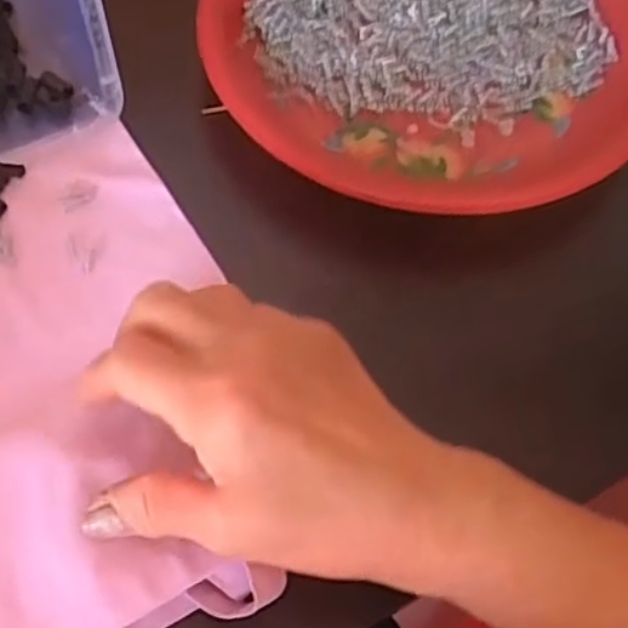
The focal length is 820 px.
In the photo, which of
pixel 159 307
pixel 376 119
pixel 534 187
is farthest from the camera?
pixel 376 119

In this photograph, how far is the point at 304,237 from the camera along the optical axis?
19.23 inches

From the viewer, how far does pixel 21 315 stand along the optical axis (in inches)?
14.32

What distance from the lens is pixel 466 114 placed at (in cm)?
44.3

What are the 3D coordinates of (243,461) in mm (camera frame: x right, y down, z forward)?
(-22, 47, 255)

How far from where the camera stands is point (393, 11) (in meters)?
0.471

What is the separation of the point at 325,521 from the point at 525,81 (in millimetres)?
289

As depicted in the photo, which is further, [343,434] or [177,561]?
[177,561]

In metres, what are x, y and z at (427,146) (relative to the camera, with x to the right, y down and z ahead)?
(0.057, -0.085, 0.434)

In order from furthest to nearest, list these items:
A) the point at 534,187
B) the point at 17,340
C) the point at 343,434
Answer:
the point at 534,187 > the point at 17,340 > the point at 343,434

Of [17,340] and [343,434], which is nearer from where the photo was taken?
[343,434]

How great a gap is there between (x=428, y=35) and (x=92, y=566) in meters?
0.328

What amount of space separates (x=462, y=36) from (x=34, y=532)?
13.24 inches

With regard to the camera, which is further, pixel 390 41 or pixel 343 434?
pixel 390 41

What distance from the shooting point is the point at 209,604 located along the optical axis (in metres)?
0.296

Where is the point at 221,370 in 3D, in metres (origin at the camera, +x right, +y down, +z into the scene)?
(-0.030, 0.018, 0.264)

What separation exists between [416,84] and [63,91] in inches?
7.21

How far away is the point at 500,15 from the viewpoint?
0.471 metres

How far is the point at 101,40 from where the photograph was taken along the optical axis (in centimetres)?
39.1

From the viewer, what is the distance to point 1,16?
446 mm

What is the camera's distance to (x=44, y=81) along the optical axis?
0.420 meters

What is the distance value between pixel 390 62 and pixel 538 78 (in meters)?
0.077

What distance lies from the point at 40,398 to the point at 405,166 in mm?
216
